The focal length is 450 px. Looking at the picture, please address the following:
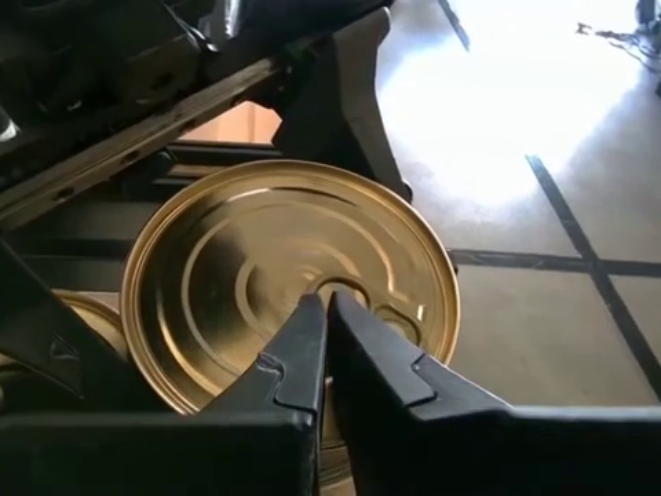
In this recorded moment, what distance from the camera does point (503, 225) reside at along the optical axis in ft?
5.240

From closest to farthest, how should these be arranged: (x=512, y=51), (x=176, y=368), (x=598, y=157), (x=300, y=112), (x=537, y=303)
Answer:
(x=176, y=368)
(x=300, y=112)
(x=537, y=303)
(x=598, y=157)
(x=512, y=51)

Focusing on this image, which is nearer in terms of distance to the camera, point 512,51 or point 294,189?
point 294,189

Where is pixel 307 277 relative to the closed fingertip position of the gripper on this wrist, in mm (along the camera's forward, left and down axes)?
(19, 8, -10)

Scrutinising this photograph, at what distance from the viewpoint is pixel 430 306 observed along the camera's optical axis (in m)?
0.133

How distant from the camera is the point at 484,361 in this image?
4.086 ft

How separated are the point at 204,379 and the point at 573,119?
2333mm

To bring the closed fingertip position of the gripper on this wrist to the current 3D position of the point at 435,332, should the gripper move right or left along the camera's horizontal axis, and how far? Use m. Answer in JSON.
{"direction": "right", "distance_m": 0.028}

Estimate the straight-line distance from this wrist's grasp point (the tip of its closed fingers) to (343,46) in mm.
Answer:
70

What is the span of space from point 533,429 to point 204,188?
11.0 centimetres

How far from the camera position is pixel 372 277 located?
13.3 cm

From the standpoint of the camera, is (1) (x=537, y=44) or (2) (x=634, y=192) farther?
(1) (x=537, y=44)

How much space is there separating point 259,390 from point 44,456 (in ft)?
0.108

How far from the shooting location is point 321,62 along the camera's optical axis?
117 millimetres

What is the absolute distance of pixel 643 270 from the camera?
1.561 m

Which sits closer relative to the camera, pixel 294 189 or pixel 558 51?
pixel 294 189

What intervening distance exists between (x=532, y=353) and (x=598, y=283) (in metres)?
0.402

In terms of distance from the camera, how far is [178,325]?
11.4 centimetres

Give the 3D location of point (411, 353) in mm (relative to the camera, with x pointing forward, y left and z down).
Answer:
(76, -13, 18)

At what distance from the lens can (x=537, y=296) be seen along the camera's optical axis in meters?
1.422

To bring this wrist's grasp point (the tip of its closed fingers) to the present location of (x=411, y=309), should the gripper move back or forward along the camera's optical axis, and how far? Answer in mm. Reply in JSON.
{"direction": "forward", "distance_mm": 21}

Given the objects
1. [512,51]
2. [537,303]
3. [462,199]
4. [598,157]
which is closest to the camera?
[537,303]

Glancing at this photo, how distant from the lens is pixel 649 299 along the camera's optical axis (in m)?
1.489

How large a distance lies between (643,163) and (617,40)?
109.9 centimetres

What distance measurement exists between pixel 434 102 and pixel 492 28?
863 mm

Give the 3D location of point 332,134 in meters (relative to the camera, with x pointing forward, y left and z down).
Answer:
(0.127, 0.000, -0.032)

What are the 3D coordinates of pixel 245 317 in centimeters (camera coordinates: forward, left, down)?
(12.0, 2.3, 1.9)
